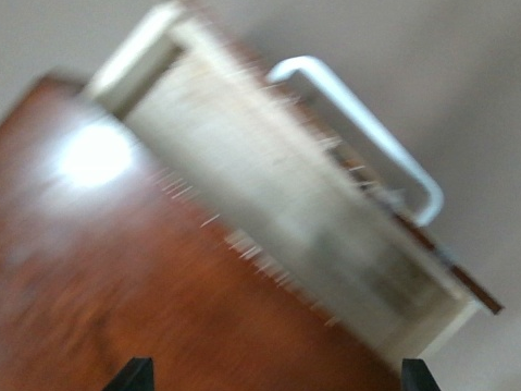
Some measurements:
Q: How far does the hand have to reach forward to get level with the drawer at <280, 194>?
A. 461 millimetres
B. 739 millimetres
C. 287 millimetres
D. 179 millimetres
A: D
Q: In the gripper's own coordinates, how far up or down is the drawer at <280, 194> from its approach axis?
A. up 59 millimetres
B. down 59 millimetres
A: A
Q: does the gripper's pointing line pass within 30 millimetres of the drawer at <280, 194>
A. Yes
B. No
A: B
